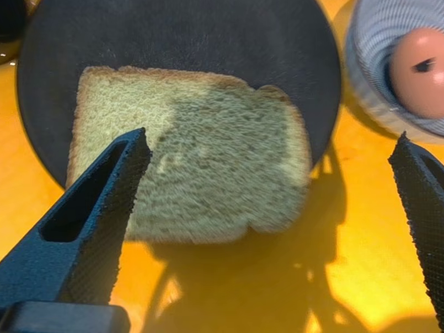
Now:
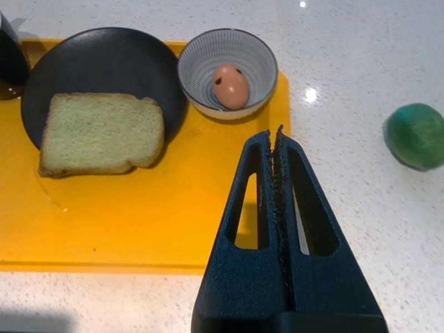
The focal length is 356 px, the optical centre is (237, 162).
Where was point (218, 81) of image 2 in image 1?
[425, 66]
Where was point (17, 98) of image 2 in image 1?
[9, 66]
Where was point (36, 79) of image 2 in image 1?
[43, 27]
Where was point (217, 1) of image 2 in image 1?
out of view
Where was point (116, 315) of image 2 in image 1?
out of view
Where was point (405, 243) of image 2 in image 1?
out of view
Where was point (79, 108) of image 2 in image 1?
[139, 104]
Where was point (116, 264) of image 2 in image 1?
out of view
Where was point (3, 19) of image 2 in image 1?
out of view
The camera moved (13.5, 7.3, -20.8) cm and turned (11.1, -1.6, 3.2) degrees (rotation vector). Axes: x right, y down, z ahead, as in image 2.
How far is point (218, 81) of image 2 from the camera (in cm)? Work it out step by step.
Match in image 1: (425, 66)
Lens distortion: small
Corrected for the turn = (425, 66) rotated by (-11.1, 1.6, -3.2) degrees = (427, 126)
Shift in x = 427 - 218 = 209 px
Pixels from centre = 427 - 237 = 190 px
Depth = (focal length * move right - pixels from centre * move ahead) / shift = (356 * 13.5 - 190 * (-20.8)) / 209 = (4806 - (-3952)) / 209 = 8758 / 209 = 41.9 cm
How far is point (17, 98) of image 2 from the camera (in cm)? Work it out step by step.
Match in image 1: (9, 66)
Lens distortion: small
Corrected for the turn = (9, 66) rotated by (-11.1, 1.6, -3.2) degrees = (26, 150)
Shift in y = 150 - 98 = 52 px
Pixels from centre = 150 - 162 = -12 px
Depth = (focal length * move down - pixels from centre * move ahead) / shift = (356 * 7.3 - (-12) * (-20.8)) / 52 = (2598.8 - 249.6) / 52 = 2349.2 / 52 = 45.2 cm
